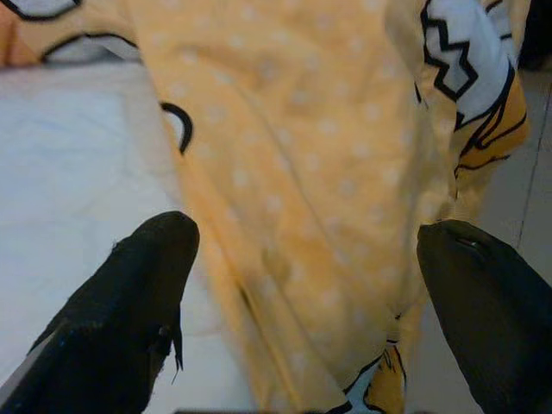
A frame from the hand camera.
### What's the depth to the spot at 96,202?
24.2 cm

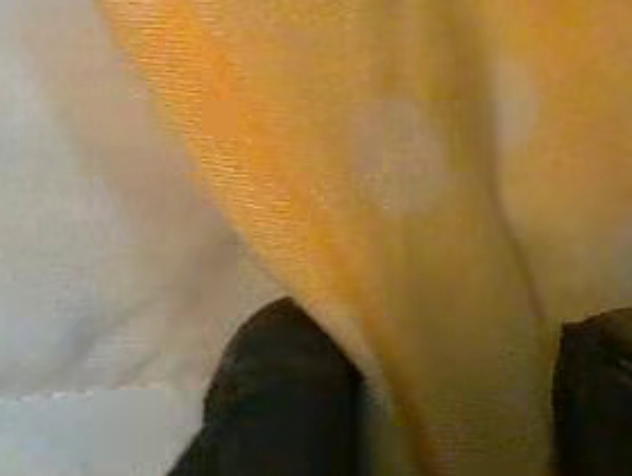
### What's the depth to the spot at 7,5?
11.1 cm

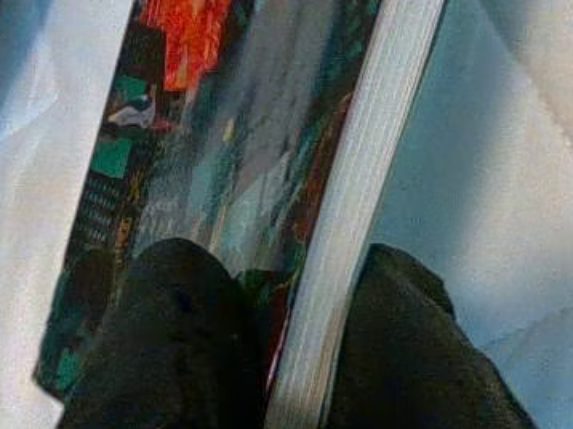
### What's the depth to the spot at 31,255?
22.5 cm

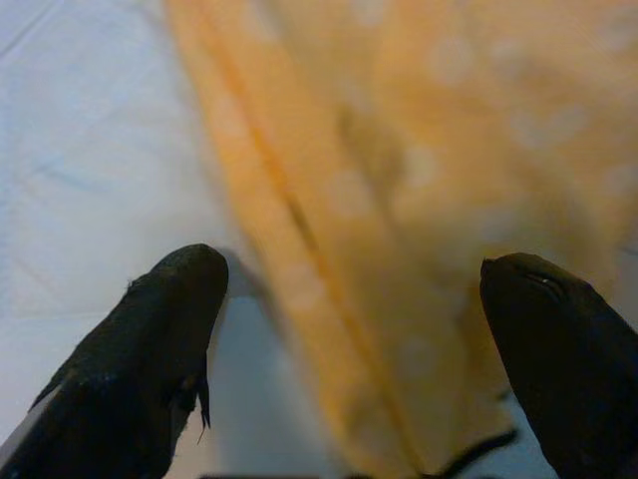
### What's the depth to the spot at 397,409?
9.1 cm

